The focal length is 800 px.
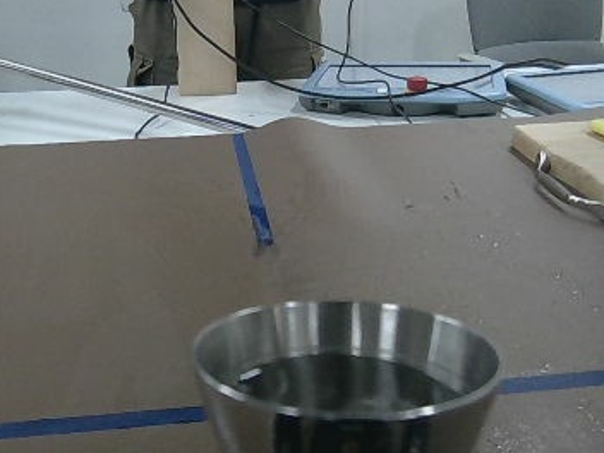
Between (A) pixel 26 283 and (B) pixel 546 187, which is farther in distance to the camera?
(B) pixel 546 187

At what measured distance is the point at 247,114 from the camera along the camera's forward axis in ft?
3.816

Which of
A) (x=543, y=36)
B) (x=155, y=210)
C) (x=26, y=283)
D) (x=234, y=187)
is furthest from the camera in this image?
(x=543, y=36)

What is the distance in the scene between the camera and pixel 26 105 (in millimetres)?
1238

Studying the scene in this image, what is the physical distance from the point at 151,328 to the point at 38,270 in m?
0.100

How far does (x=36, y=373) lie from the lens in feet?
1.138

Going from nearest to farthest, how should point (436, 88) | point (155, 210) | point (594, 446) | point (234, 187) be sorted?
point (594, 446) → point (155, 210) → point (234, 187) → point (436, 88)

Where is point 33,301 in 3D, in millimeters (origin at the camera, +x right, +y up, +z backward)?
(-138, -38, -407)

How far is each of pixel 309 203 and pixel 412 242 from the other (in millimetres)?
88

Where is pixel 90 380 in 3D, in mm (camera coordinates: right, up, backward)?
(-91, -66, -341)

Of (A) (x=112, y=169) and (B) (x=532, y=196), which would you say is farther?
(A) (x=112, y=169)

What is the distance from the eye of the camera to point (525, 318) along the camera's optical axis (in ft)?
1.271

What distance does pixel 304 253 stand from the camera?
45.9 centimetres

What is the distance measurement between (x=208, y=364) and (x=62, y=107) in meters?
1.101

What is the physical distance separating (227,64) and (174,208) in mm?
782

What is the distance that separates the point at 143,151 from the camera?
0.642 metres

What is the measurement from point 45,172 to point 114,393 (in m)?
0.312

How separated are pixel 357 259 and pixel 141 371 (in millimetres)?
149

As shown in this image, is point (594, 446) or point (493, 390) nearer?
point (493, 390)

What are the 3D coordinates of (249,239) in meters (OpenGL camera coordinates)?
(-0.031, -0.008, -0.478)

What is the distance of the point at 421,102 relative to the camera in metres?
1.118

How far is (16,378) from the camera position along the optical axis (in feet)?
1.125

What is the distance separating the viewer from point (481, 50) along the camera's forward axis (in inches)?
90.50
